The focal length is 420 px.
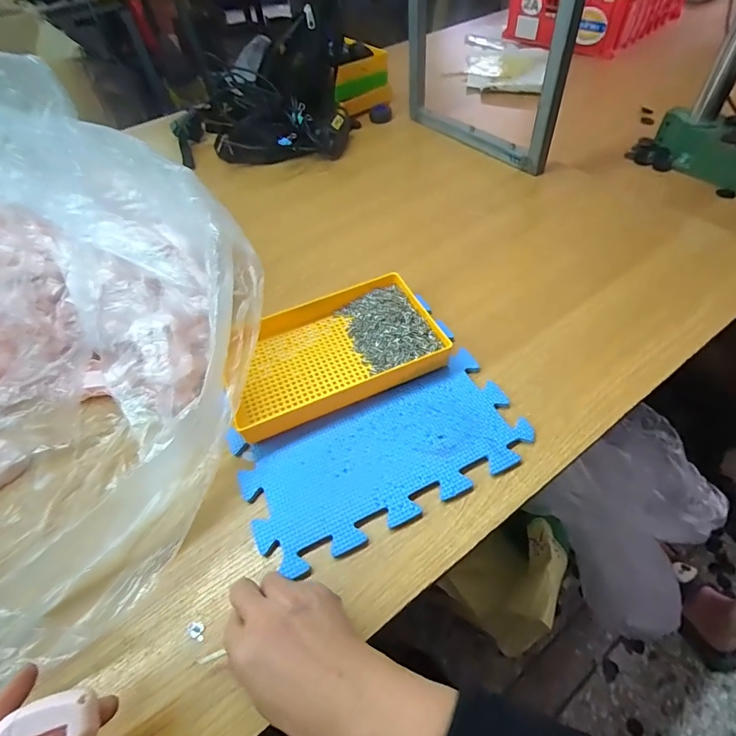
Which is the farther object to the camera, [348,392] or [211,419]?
[348,392]

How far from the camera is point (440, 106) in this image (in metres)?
1.044

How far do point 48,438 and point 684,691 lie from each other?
1.278 meters

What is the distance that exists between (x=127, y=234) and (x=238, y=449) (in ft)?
1.051

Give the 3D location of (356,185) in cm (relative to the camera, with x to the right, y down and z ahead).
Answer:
(-2.0, -33.8, 76.9)

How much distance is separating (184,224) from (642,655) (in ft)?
4.102

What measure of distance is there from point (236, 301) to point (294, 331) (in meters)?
0.104

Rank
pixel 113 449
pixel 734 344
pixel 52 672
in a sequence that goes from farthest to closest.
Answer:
pixel 734 344 > pixel 113 449 > pixel 52 672

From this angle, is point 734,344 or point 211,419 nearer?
point 211,419

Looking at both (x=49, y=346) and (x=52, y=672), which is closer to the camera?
(x=52, y=672)

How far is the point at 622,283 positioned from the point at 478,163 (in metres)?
0.365

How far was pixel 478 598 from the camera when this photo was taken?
0.669 metres

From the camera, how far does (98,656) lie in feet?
1.105

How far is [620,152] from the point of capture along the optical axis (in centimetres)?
82.4

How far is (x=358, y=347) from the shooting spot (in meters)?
0.497

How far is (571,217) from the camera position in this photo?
69.6 centimetres

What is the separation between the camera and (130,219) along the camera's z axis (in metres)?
0.542

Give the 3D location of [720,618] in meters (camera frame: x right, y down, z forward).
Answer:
(0.775, 0.550, 0.901)

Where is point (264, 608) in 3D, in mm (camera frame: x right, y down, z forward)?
(-73, 171, 297)

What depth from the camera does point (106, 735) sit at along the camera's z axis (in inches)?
12.18

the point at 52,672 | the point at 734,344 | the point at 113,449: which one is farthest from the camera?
the point at 734,344

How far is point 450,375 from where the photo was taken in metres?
0.474

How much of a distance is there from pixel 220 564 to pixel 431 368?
28.4 centimetres
